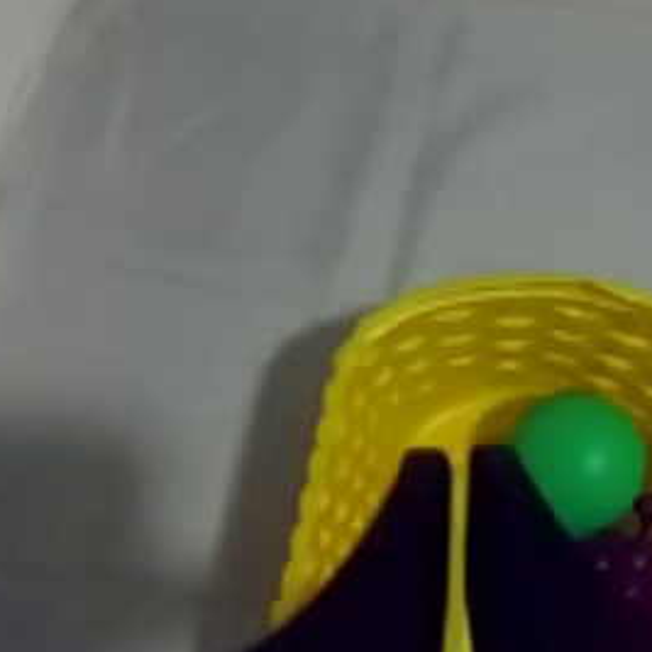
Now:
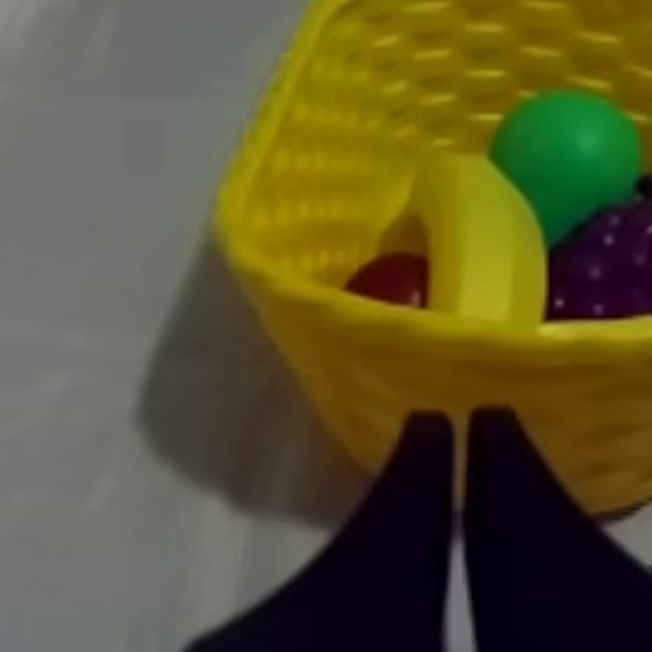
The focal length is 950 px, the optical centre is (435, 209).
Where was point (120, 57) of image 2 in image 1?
[141, 158]
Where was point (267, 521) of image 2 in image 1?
out of view
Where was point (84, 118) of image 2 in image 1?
[113, 260]
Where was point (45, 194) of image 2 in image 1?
[89, 373]
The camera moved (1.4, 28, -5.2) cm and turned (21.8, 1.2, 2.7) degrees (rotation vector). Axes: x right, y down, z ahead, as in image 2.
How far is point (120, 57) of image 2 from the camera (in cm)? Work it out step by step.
In image 1: (141, 158)
Lens distortion: too large to triangulate
Depth by eye ~ 56.9 cm
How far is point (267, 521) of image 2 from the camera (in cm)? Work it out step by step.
In image 1: out of view, so can't triangulate
Depth by eye ~ 30.5 cm
